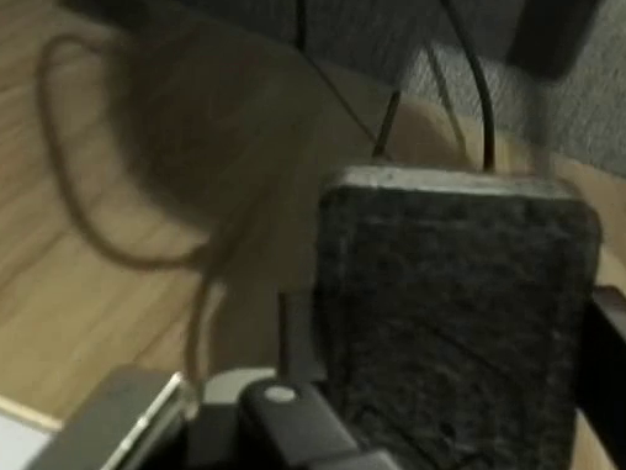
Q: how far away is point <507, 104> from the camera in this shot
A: 46.8 in, roughly.
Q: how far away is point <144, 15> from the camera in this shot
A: 43.5 in, roughly.
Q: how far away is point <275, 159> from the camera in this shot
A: 33.2 in, roughly.
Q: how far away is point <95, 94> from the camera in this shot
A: 33.0 in, roughly.
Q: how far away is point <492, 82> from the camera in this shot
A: 46.5 in, roughly.
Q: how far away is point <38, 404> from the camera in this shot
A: 17.8 in, roughly.
